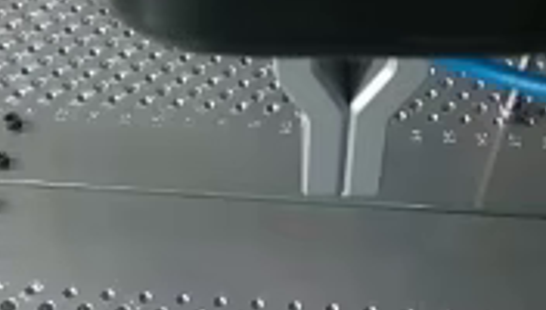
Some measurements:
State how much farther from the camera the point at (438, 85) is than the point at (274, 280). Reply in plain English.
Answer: 0.093 metres.
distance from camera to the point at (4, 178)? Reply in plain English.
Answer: 0.549 metres.
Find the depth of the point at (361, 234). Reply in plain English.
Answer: It's 0.530 metres away.
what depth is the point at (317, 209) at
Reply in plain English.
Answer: I'd say 0.540 metres.
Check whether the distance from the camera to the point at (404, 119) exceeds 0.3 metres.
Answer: Yes
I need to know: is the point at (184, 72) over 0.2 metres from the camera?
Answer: Yes
